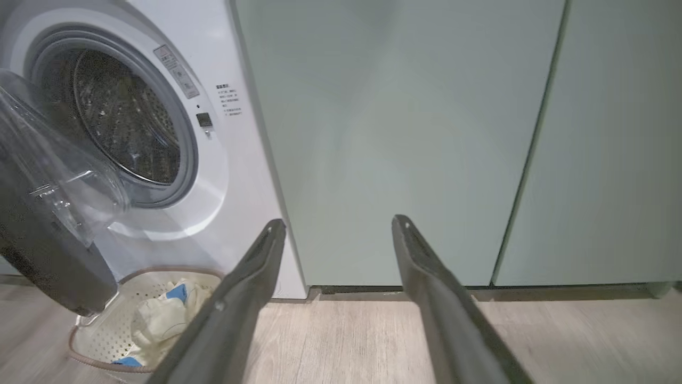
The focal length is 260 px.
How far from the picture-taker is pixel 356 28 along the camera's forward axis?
33.3cm

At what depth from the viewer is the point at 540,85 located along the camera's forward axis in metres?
0.35

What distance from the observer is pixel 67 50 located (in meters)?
0.40

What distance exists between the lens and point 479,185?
44.2 cm

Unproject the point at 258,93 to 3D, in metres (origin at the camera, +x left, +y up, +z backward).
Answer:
(0.122, 0.150, -0.391)

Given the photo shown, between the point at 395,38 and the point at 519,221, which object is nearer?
the point at 395,38

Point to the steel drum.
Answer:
[128, 128]

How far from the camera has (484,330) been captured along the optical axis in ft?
0.20

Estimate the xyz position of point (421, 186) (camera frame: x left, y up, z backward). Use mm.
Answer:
(-143, 11, -451)

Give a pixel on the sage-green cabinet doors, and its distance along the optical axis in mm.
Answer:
[399,133], 404 mm

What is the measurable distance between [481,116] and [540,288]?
509mm

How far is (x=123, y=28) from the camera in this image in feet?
1.21

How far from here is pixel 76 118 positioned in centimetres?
50.5

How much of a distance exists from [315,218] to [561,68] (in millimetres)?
442

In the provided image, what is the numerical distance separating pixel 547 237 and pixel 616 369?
0.973ft

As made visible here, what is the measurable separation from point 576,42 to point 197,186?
25.56 inches

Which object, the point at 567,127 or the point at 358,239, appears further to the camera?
the point at 358,239

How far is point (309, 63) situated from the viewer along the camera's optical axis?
1.183 feet

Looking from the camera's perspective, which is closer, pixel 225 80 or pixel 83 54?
pixel 225 80
